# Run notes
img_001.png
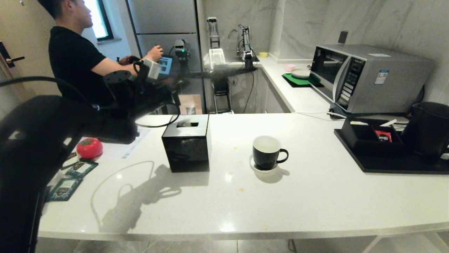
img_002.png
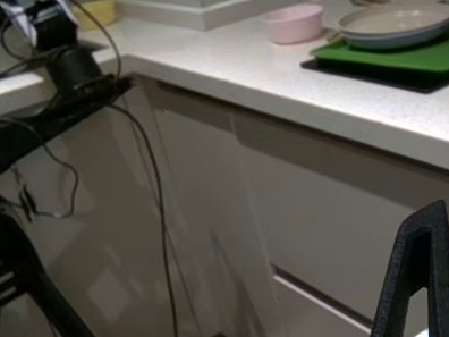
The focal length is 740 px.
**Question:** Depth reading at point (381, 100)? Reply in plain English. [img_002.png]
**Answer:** I'd estimate 1.03 m.

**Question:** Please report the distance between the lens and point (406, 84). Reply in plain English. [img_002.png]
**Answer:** It's about 1.06 m away.

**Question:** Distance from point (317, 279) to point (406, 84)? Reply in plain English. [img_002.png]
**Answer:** ~0.42 m

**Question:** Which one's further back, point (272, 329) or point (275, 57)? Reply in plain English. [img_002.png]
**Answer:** Point (272, 329), I'd say.

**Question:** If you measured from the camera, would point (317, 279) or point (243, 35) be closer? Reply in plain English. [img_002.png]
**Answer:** That would be point (317, 279).

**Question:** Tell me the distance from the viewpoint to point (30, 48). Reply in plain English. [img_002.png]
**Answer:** Looks like 1.41 m.

